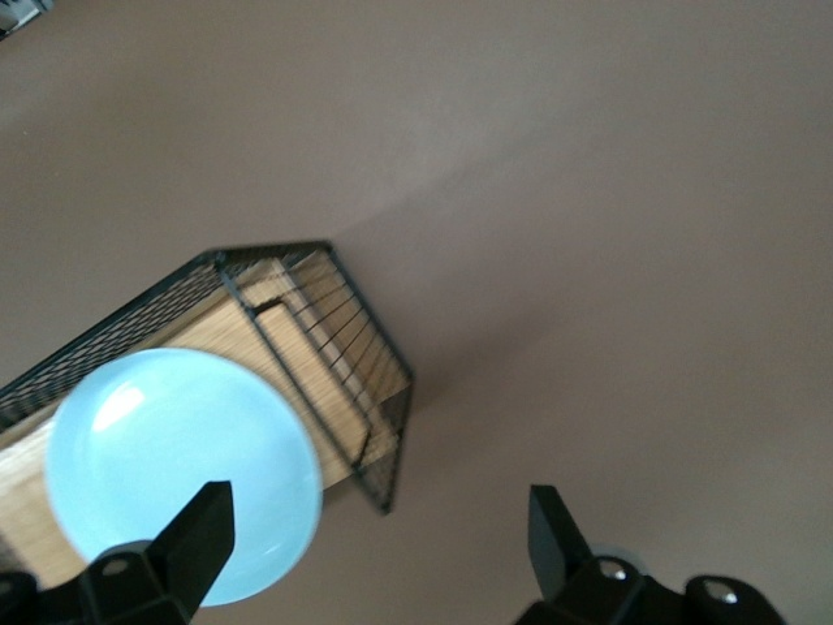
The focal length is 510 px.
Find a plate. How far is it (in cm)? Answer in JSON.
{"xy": [163, 422], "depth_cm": 31.6}
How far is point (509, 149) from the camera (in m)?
0.459
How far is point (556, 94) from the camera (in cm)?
44.9
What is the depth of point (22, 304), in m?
0.506
